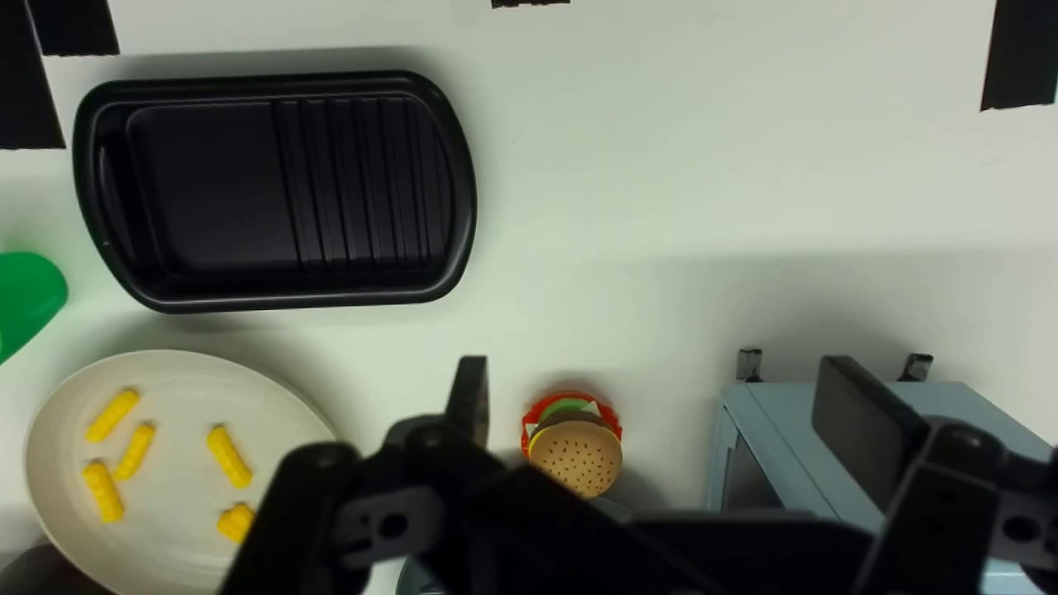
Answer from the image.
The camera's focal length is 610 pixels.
Hey, how wide's the black tray at 218,191 in centimeters? Return JSON.
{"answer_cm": 15.5}
Estimate how far from the lens the white tabletop at 628,191 is. Give it in centimeters. Return JSON.
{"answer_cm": 42.3}
Measure longest side of the black tray at 218,191. Give it in centimeters. Return JSON.
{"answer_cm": 25.6}
